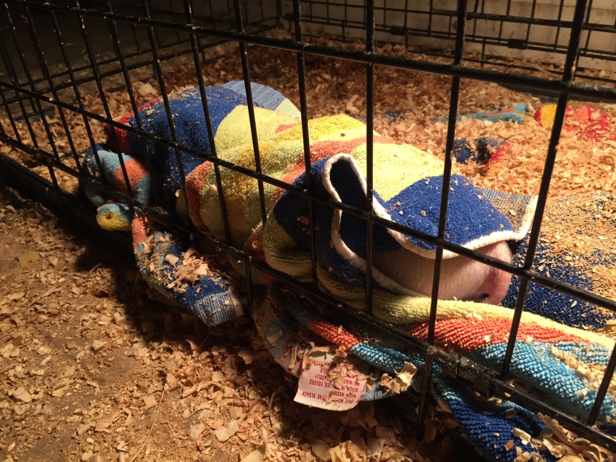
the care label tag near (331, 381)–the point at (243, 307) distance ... 3.7 inches.
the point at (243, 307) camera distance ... 20.0 inches.
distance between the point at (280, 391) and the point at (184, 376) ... 2.6 inches.
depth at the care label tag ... 17.4 inches.
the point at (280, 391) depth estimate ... 18.7 inches.
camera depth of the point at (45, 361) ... 20.5 inches.
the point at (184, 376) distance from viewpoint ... 19.5 inches.
